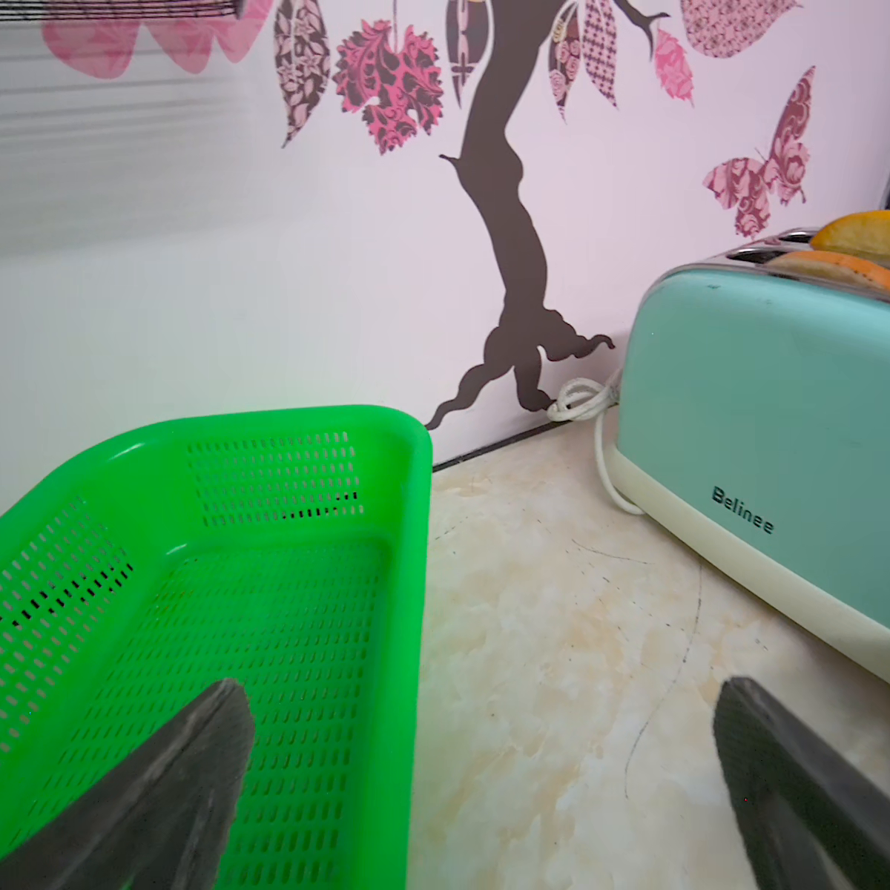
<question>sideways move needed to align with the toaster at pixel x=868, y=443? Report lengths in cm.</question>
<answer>From here, 20.1 centimeters to the right.</answer>
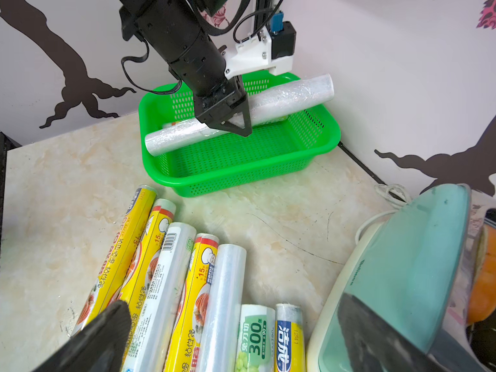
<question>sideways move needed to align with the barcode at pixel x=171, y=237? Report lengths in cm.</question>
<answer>From here, 10.1 centimeters to the left.</answer>
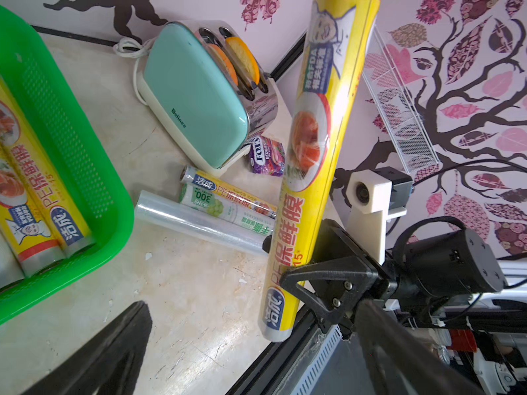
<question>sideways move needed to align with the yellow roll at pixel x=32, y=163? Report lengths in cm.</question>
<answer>From here, 29.9 centimeters to the left.</answer>
